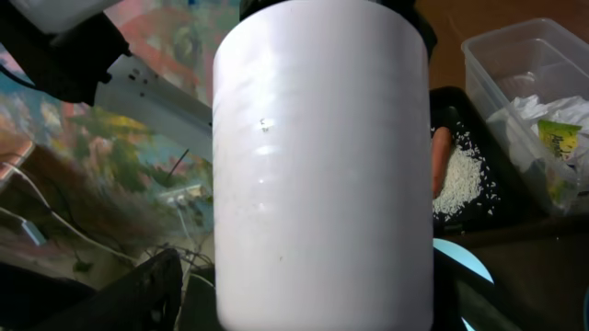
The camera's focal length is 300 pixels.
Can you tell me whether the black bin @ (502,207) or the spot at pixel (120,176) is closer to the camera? the black bin @ (502,207)
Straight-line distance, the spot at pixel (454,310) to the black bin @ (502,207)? 0.417 m
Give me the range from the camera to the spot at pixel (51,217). 1.238 m
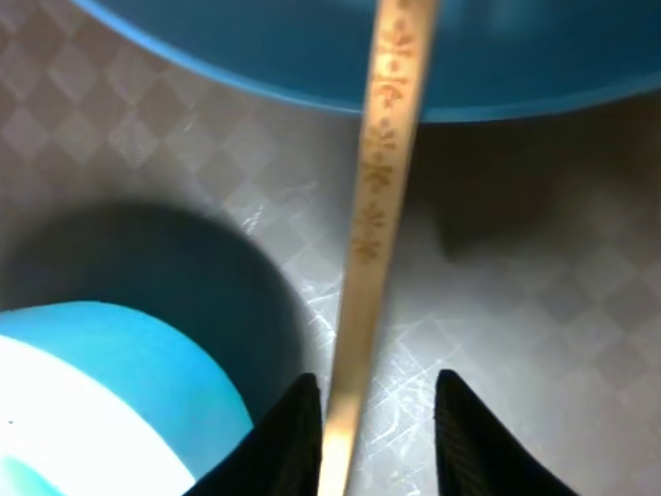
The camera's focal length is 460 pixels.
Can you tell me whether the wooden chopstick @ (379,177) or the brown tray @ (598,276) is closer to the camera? the wooden chopstick
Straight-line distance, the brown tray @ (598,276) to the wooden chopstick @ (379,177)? 0.082 m
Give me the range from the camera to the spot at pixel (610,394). 0.122 m
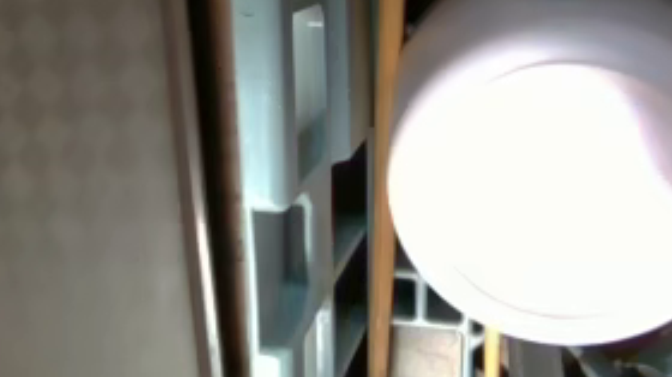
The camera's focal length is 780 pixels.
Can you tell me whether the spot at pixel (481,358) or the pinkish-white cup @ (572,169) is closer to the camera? the pinkish-white cup @ (572,169)
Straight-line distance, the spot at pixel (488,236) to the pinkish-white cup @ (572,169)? 0.018 m
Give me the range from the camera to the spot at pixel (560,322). 0.141 m
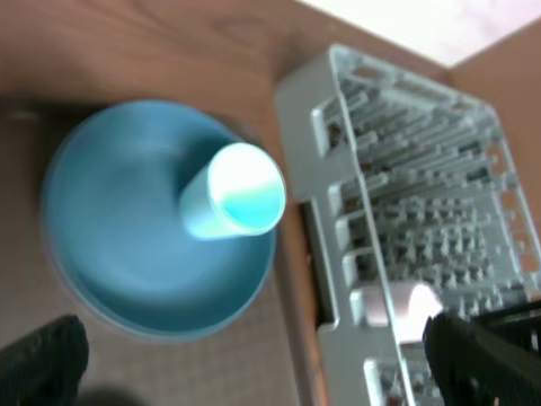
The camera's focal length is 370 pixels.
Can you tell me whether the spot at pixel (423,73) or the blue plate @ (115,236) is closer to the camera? the blue plate @ (115,236)
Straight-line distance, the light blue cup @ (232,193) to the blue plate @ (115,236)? 0.113 m
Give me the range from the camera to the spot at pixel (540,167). 0.782 m
